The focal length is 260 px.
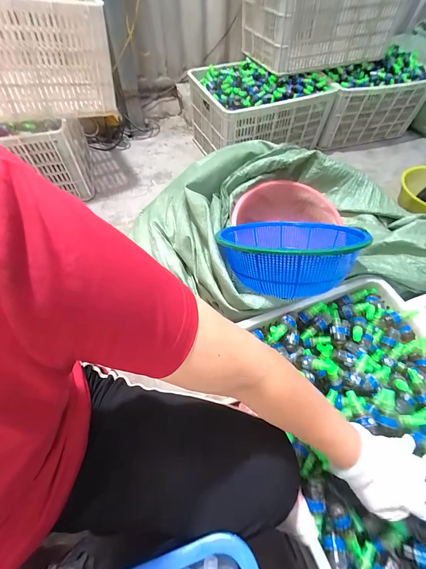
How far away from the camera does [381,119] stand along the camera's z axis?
1.30 meters

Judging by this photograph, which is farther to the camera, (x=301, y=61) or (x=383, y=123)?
(x=383, y=123)

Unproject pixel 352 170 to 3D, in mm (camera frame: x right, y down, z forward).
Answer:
(458, -374, 834)

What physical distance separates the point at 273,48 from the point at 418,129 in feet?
3.21

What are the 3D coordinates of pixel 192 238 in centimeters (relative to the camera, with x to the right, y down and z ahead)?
(-4.9, -12.0, 67.2)

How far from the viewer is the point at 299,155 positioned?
0.83 m

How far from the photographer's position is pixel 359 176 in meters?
0.84

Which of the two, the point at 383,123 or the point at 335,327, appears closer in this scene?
the point at 335,327

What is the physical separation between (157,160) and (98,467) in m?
1.31

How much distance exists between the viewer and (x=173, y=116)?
1.48 m

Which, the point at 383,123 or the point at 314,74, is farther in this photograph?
the point at 383,123

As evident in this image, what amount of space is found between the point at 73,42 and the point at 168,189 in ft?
1.67

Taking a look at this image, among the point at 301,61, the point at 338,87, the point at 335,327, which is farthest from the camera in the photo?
the point at 338,87

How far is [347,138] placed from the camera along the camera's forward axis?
133.8 centimetres

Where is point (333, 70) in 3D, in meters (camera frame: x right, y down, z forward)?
(0.544, -0.957, 1.131)

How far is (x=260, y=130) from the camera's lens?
114.1 centimetres

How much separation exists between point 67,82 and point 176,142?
0.64m

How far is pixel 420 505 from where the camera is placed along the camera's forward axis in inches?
13.76

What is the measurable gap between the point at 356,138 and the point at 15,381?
67.43 inches

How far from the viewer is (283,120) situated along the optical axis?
3.732ft

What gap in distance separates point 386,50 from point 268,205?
1011mm

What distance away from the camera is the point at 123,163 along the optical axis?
1.38 m

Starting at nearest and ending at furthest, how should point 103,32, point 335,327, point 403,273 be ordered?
point 335,327 < point 403,273 < point 103,32
